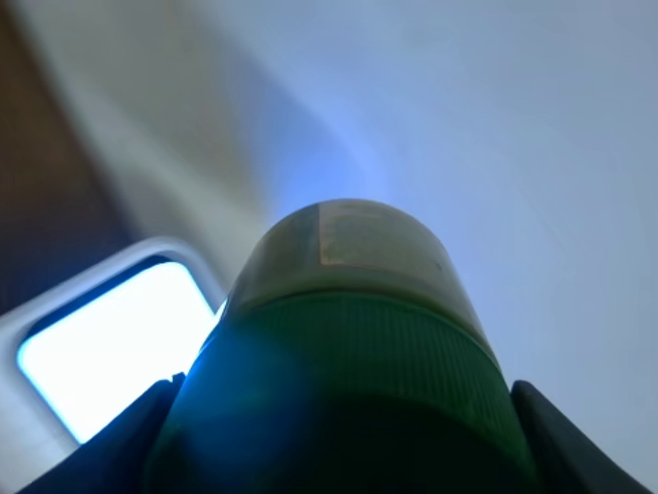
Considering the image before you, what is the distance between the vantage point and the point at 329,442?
6.3 cm

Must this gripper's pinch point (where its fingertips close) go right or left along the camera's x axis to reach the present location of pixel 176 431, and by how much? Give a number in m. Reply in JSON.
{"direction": "left", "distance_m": 0.025}

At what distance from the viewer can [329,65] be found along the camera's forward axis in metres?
0.20

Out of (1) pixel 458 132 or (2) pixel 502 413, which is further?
(1) pixel 458 132

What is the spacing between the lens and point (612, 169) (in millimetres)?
161

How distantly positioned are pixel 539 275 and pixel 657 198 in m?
0.05

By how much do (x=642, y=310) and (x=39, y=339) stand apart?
0.25 meters

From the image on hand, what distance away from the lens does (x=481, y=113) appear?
17.6 cm

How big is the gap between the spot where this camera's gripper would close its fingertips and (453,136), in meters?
0.13

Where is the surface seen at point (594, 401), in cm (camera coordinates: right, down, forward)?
(12.2, 7.1, 20.1)

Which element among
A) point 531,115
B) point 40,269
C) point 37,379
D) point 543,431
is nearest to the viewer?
point 543,431

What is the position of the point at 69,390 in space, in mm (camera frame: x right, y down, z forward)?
(-116, 64, 199)

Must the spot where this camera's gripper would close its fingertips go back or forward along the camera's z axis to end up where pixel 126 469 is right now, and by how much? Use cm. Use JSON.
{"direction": "back", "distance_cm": 2.8}

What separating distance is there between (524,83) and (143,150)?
0.715ft

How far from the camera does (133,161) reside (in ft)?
0.93

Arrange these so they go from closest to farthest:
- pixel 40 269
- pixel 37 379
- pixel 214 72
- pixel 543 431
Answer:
pixel 543 431 < pixel 37 379 < pixel 214 72 < pixel 40 269

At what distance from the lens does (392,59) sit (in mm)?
184

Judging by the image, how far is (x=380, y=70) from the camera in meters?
0.19

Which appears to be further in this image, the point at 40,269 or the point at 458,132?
the point at 40,269

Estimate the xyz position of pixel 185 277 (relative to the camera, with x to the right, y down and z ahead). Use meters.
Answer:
(-0.076, 0.016, 0.236)

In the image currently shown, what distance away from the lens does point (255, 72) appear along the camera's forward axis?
8.53 inches

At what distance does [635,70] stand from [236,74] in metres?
0.17

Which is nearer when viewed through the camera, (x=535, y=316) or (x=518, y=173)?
(x=518, y=173)

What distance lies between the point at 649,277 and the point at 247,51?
0.20 metres

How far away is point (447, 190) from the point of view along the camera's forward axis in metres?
0.20

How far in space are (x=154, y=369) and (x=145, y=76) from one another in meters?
0.16

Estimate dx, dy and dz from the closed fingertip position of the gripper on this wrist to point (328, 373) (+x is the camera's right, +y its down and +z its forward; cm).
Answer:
(-0.1, -1.6, -2.9)
